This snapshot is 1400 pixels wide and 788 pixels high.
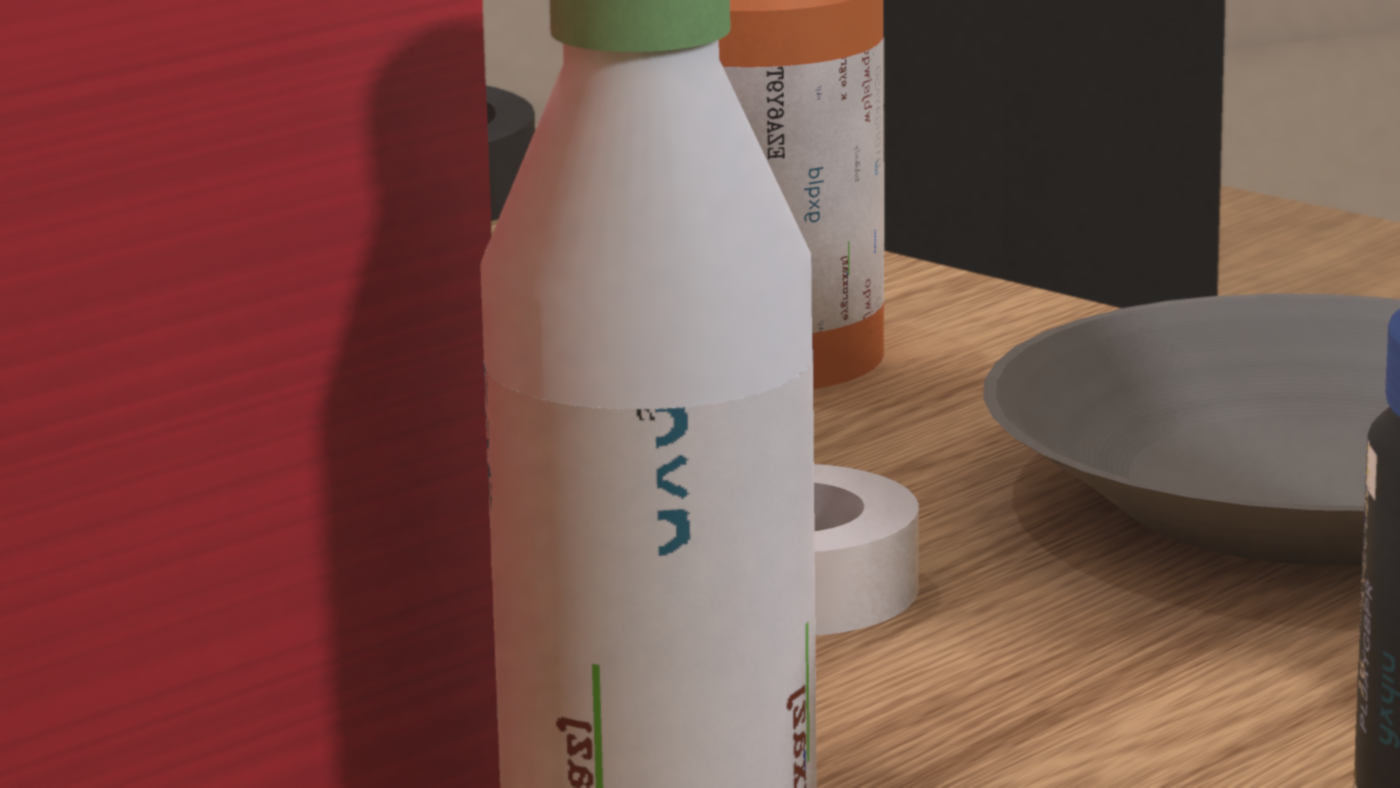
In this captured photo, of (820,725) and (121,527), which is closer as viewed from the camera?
(121,527)

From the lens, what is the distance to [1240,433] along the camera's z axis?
895 millimetres

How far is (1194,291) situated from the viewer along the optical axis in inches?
86.85

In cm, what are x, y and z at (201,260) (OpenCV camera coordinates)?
(-8.4, -2.2, 62.7)

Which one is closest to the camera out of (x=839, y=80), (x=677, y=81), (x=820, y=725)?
(x=677, y=81)

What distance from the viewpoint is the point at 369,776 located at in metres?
0.679

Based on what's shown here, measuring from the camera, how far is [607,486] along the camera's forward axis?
2.031 ft

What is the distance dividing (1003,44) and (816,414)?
112.3cm

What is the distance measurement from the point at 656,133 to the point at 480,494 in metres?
0.099

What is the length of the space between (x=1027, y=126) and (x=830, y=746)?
1.345 m

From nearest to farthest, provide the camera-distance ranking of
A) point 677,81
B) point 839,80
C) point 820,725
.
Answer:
point 677,81, point 820,725, point 839,80

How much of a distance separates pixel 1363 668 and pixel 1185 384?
0.325 meters

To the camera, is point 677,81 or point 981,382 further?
point 981,382

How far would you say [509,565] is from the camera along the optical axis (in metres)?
0.638

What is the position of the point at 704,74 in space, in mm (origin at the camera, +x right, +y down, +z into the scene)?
(1, -53, 617)

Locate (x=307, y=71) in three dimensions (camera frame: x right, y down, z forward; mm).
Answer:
(-66, -55, 633)

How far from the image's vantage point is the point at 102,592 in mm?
629

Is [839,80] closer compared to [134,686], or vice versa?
[134,686]

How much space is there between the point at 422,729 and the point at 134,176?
0.418 feet

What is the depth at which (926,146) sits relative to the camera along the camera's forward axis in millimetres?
2082

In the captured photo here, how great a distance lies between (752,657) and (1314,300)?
0.335 metres

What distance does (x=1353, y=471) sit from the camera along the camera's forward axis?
86.9 cm

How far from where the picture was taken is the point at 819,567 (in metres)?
0.786
